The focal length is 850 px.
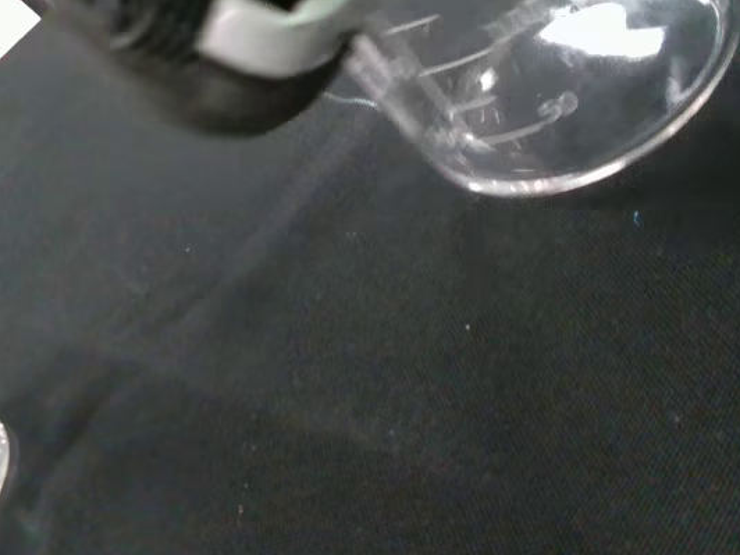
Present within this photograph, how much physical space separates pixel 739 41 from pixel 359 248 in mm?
87

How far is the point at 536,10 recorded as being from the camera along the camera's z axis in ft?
0.654

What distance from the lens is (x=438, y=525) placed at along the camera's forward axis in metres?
0.129

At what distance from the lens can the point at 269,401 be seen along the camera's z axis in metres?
0.173

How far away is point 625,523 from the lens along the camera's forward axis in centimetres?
11.2

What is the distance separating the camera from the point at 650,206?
0.483 ft

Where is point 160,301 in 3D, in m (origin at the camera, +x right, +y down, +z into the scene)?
(-0.056, 0.006, 0.229)

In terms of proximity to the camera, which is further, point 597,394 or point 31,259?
point 31,259

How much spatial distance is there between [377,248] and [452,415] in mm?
55

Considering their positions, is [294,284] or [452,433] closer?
[452,433]

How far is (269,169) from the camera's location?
0.807 ft

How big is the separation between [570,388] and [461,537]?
28mm

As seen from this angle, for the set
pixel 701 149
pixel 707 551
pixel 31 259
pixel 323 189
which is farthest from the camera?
pixel 31 259

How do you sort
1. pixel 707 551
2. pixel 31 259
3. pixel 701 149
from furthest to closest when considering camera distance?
pixel 31 259
pixel 701 149
pixel 707 551

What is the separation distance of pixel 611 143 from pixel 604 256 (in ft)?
0.097

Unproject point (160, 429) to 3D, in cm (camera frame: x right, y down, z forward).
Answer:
(-4.6, 3.3, 18.8)

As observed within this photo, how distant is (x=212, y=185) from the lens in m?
0.261

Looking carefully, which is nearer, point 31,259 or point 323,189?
point 323,189

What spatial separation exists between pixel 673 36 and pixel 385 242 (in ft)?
0.236

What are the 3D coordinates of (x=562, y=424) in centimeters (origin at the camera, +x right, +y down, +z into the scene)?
(2.9, 2.2, 12.8)

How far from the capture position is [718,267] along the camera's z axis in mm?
130

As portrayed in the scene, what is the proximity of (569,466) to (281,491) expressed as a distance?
0.182 feet

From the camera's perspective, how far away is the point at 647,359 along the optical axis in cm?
12.6
